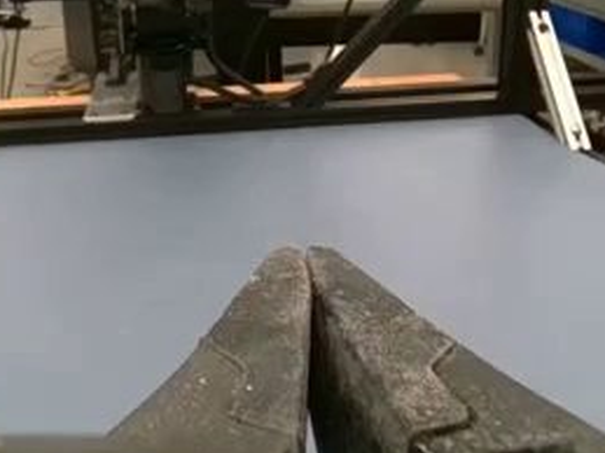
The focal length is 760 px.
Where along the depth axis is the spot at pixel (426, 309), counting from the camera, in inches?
17.6
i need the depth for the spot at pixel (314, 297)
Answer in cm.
9.0
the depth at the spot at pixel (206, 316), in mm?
441
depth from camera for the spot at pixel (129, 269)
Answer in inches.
19.3
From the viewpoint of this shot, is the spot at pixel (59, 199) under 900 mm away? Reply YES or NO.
YES
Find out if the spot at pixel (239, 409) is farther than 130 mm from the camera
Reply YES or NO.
NO
